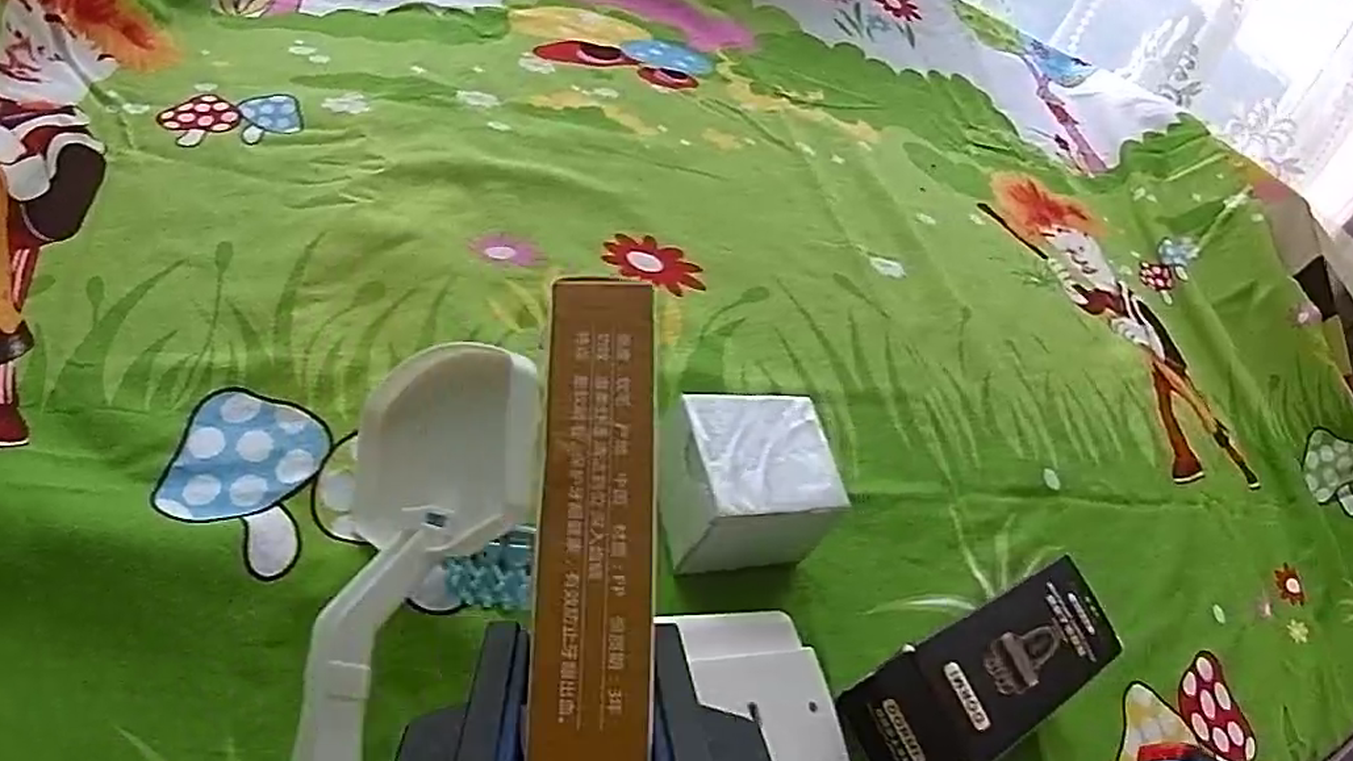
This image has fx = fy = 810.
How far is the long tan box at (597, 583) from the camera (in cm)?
9.6
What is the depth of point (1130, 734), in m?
0.23
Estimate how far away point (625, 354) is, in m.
0.11
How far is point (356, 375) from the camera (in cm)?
24.1
